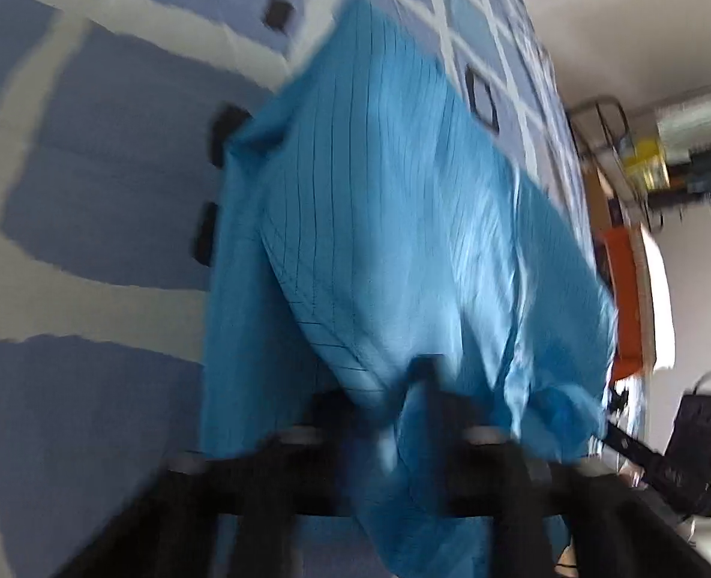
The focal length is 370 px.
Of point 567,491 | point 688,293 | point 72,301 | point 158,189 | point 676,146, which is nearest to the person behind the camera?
point 567,491

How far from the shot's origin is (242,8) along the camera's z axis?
166mm

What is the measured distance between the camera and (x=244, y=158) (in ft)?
0.45

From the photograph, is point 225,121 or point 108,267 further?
point 225,121

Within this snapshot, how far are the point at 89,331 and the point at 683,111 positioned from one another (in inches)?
87.60

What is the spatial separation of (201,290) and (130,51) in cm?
12.0

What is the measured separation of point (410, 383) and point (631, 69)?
7.850 ft

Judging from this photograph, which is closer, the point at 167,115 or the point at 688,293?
the point at 167,115

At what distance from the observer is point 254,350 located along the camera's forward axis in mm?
122

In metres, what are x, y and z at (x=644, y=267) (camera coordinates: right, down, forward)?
(1.282, -0.081, 1.300)

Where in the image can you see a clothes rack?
(707,144)

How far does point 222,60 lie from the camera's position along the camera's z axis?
15.8cm

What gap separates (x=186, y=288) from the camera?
0.14 m

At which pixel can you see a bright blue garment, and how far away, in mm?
[401, 222], 115 mm

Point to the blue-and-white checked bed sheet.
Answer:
[59,191]

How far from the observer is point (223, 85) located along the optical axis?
15.7cm

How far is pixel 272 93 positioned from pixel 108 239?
0.11 m

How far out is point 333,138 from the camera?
0.11m

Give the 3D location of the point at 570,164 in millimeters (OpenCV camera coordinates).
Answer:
(346, -202, 507)

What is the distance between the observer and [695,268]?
6.829 ft
